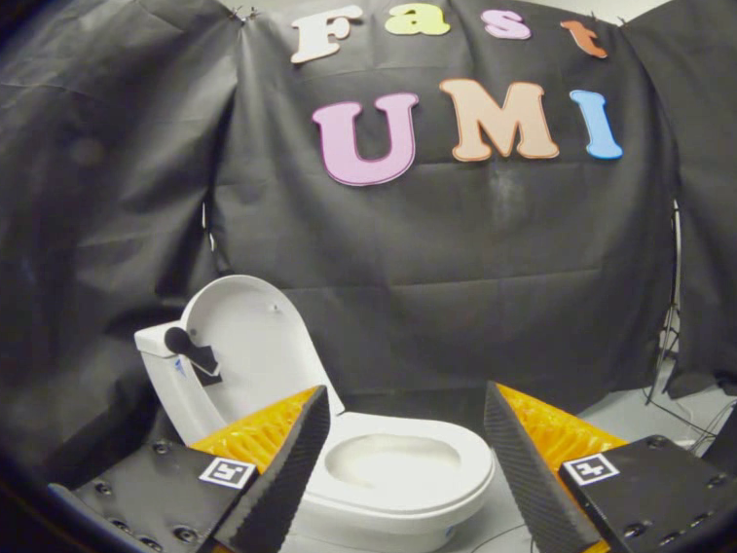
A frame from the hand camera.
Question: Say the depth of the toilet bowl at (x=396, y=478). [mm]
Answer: Approximately 525 millimetres.

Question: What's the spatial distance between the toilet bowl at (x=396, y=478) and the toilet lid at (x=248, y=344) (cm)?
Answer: Approximately 43.3 centimetres.

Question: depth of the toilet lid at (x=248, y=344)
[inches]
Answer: Approximately 23.8 inches.

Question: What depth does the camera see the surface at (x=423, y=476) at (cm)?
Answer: Approximately 50.6 centimetres.

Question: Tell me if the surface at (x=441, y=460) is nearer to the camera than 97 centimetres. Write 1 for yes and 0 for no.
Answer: 1

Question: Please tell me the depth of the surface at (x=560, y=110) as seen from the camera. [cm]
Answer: Approximately 69.9 centimetres.

